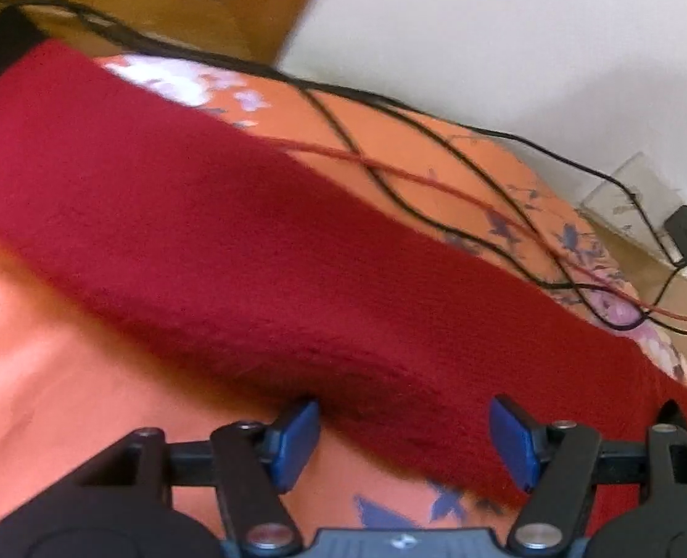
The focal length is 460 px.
Weighing point [316, 149] against point [579, 469] for camera distance, the nearer is point [579, 469].
The z-distance from the camera to point [325, 209] is 20cm.
Point [86, 178] and point [185, 74] differ in depth, and the closer of them is point [86, 178].
Measured from the camera, the farther of point [442, 305] and point [104, 288] is point [442, 305].
